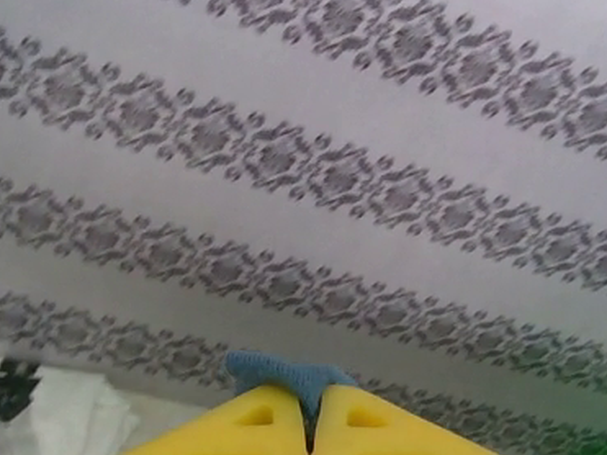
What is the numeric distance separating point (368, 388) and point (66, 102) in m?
0.451

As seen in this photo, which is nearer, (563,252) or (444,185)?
(444,185)

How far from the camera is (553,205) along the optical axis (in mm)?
597

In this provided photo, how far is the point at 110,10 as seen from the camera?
0.461 m

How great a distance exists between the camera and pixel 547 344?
0.713 meters

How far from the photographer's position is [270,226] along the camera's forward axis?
593 mm

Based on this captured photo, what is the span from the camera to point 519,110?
53.3 cm

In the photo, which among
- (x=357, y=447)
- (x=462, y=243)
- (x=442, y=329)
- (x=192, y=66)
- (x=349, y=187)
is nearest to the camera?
(x=357, y=447)

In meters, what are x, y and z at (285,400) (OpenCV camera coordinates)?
(-0.002, 0.023, 0.087)

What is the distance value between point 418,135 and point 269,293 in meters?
0.219

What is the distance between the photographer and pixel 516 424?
0.799 meters

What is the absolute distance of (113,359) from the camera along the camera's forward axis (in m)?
0.688

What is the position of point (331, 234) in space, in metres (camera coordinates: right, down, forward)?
(0.026, 0.006, 0.603)

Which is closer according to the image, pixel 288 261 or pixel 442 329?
pixel 288 261

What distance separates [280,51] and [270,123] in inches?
2.49

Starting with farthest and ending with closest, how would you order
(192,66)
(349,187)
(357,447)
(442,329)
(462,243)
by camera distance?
(442,329) > (462,243) > (349,187) > (192,66) > (357,447)

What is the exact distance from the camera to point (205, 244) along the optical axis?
0.601m

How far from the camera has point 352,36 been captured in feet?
1.592

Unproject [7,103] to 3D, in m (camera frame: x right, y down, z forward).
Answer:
(-0.234, -0.098, 0.501)

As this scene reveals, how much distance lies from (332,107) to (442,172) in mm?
120

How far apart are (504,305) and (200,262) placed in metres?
0.316

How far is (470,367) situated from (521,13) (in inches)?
15.93

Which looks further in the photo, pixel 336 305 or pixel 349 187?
pixel 336 305
